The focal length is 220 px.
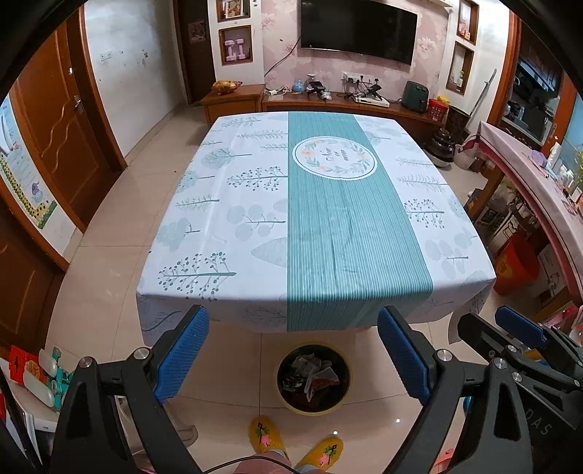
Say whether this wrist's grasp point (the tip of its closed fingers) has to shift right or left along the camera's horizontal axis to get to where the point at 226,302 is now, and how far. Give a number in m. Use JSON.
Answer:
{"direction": "left", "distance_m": 0.090}

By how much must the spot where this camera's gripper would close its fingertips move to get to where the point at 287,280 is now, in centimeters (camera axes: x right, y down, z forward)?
(-0.4, 1.2, 18.2)

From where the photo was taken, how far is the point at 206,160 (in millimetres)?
499

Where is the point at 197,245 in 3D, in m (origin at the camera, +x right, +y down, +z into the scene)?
(-0.154, -0.002, 0.348)

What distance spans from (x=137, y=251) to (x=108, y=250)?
297 mm

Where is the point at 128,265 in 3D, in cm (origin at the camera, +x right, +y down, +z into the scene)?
(-97.1, 11.4, 108.7)

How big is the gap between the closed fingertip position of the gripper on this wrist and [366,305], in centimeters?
22.3

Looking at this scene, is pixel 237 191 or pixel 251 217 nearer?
pixel 251 217

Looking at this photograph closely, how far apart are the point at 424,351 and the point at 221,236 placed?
337 millimetres

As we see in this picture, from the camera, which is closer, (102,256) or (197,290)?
(197,290)

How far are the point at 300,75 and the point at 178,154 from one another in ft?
4.533

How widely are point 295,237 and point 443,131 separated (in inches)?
83.63

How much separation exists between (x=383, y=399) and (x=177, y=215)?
95.9cm

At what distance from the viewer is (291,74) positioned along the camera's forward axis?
1.673 meters

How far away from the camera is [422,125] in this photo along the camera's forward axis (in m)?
1.661

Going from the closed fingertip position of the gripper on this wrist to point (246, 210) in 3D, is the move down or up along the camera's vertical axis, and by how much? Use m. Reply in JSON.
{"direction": "up", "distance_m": 0.099}

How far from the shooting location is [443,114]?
5.034ft

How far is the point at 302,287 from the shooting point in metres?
0.306

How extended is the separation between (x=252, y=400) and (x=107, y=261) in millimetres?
1222

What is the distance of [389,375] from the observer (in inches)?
30.14

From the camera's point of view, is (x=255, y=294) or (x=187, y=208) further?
(x=187, y=208)

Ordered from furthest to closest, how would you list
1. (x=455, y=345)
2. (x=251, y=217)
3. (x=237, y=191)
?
(x=455, y=345) → (x=237, y=191) → (x=251, y=217)

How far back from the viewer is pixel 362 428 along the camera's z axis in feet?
2.091

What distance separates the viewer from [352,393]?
2.404ft

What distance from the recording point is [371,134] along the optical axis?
0.588 meters

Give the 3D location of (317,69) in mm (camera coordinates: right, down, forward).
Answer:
(258, -1678, 1625)

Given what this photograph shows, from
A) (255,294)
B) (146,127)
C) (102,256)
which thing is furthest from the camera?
(146,127)
